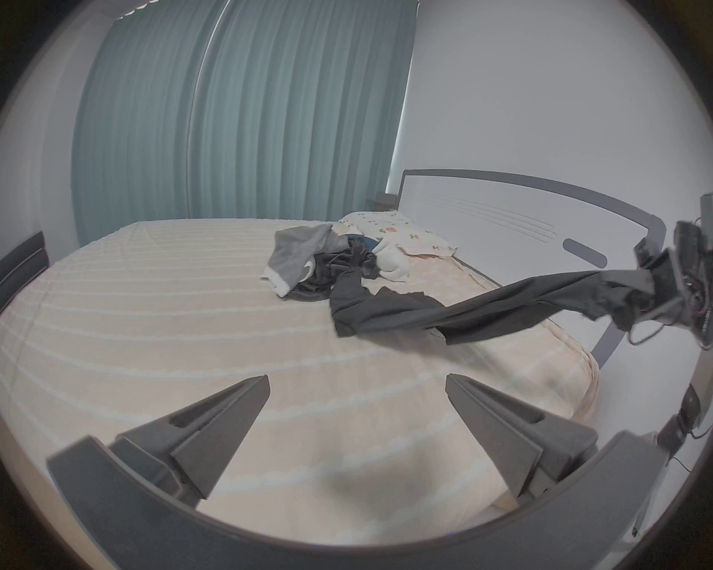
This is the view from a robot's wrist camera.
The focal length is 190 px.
distance from camera to the point at (448, 247) (inches): 35.1
the point at (315, 173) depth (inches): 56.3
camera depth of the point at (357, 331) (inches): 13.6
depth at the point at (335, 212) (inches): 65.6
